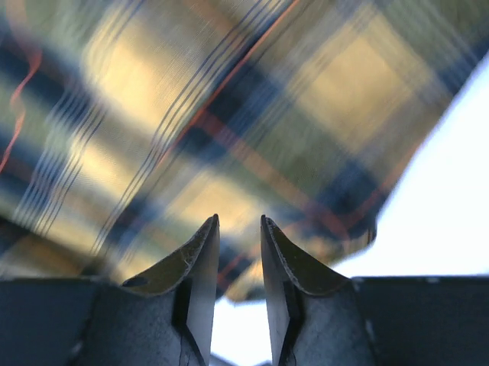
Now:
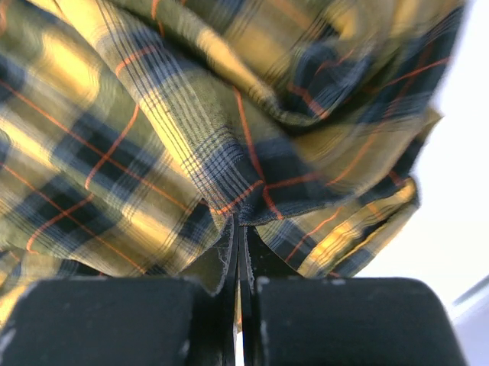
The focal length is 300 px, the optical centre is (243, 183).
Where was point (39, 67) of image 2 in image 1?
out of view
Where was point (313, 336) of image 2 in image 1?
on the gripper
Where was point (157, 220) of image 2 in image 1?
[73, 226]
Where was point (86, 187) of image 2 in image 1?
out of view
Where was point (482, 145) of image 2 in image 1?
[462, 164]
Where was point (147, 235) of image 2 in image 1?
[69, 237]
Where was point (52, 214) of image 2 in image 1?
out of view
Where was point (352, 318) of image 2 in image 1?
on the gripper
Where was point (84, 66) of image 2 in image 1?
out of view
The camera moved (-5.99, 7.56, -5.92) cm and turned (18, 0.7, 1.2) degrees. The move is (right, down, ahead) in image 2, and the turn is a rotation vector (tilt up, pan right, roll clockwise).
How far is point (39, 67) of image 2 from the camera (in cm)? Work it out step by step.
In image 1: out of view, so can't triangulate
Depth by eye ≈ 25.8 cm
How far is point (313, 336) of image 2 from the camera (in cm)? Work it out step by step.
In image 1: it moves with the camera, so can't triangulate
Depth by eye ≈ 3.0 cm
